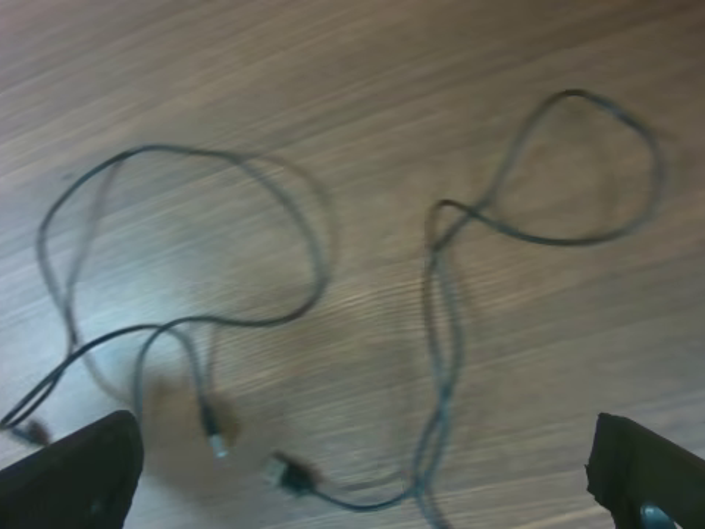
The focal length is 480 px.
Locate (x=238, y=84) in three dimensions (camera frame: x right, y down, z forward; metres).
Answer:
(-0.081, -0.129, 0.344)

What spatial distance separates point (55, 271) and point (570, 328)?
36.1 centimetres

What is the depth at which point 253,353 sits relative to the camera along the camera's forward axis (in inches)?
12.47

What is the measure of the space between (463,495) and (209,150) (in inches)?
11.09

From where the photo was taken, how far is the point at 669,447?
2.90 inches

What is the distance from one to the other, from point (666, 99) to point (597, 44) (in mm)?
54

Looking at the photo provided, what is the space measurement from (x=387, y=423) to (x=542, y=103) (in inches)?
8.70

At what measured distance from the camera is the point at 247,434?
311 mm

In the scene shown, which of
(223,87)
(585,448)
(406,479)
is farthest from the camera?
(223,87)

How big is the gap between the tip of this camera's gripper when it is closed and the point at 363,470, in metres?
0.217

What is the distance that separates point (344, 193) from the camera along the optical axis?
31.5 cm

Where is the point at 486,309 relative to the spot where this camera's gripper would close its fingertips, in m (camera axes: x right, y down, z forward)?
(0.078, -0.007, 0.191)

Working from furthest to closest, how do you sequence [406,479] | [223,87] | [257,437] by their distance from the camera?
[223,87]
[257,437]
[406,479]

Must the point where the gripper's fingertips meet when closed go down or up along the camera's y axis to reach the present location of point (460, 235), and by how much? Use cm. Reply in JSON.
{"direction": "up", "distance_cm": 5.2}

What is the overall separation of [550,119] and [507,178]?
0.045 m

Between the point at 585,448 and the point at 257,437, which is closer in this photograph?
the point at 585,448

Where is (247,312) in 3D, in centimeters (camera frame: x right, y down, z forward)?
(-6.9, 3.2, 32.1)

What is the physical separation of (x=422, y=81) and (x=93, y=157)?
25.1 cm

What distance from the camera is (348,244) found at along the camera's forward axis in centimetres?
31.0

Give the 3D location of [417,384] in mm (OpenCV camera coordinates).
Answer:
(40, 73, 290)

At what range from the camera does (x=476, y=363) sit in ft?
0.929

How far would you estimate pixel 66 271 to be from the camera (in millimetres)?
358

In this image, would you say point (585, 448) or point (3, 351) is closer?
point (585, 448)

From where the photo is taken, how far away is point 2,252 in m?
0.374

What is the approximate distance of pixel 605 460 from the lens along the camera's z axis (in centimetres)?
8.9

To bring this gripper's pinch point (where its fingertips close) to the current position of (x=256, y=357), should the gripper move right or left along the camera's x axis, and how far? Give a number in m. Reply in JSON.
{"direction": "left", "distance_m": 0.067}

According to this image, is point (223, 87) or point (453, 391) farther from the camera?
point (223, 87)
